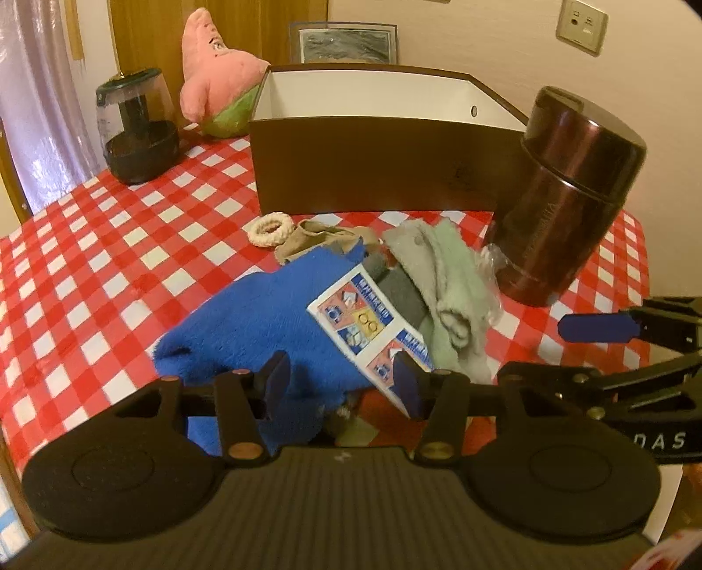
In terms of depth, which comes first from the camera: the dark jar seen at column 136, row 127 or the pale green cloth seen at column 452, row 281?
pale green cloth
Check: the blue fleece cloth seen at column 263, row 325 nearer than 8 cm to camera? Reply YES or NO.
NO
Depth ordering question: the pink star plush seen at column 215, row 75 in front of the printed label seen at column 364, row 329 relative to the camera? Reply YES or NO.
NO
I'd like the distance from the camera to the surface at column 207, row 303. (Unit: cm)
22.2
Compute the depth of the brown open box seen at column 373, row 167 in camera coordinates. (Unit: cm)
32.1
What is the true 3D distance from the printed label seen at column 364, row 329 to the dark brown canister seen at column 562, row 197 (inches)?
7.1
